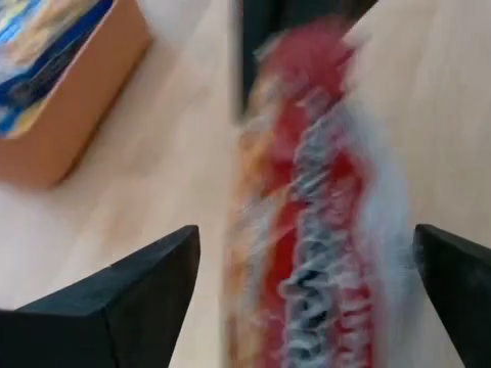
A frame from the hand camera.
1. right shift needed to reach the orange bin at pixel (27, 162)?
no
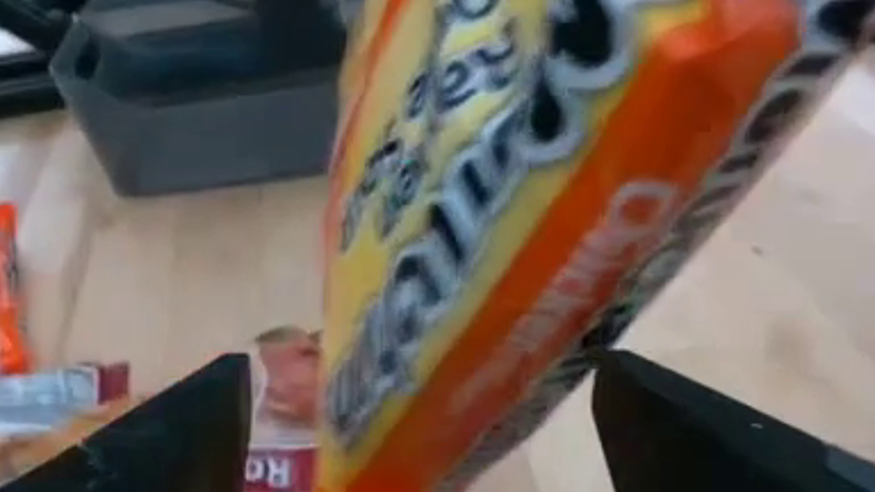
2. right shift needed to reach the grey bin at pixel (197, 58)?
no
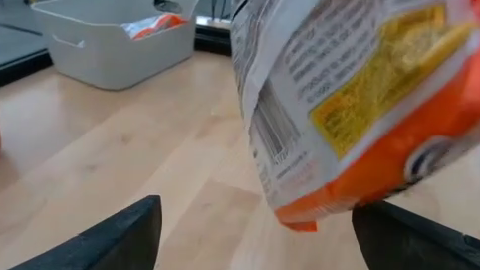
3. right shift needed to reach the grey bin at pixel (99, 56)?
no
